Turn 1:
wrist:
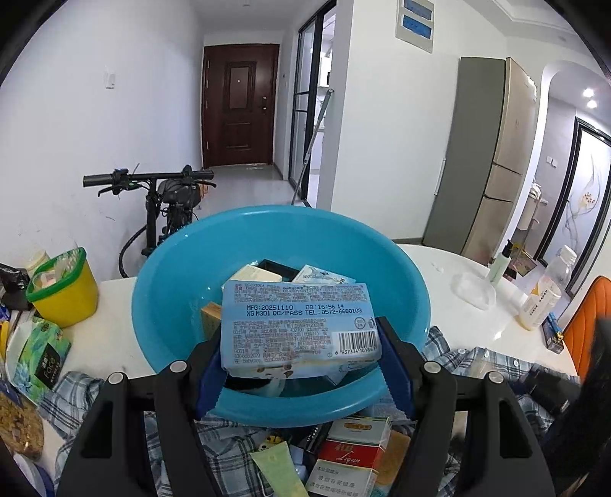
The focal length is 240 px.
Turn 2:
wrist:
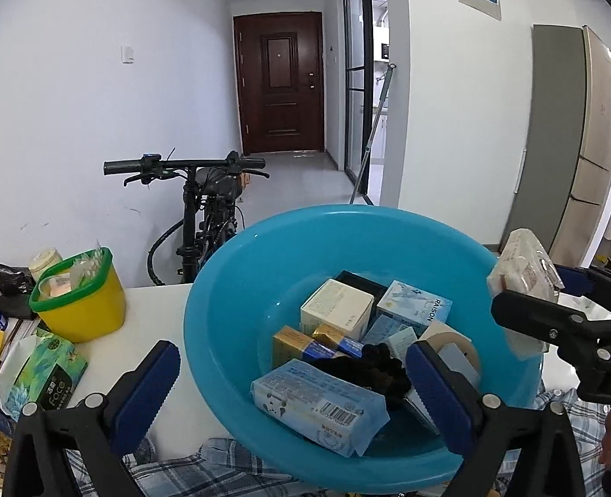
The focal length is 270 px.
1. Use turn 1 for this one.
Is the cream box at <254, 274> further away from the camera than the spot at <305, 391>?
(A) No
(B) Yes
B
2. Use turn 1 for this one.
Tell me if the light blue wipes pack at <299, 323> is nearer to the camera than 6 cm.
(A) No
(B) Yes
A
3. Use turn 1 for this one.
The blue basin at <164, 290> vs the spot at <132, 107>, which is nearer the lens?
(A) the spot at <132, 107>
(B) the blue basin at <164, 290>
B
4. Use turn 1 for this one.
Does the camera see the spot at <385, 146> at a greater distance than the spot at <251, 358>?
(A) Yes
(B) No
A
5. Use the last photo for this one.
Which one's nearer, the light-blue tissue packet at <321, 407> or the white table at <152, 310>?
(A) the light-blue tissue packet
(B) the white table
A
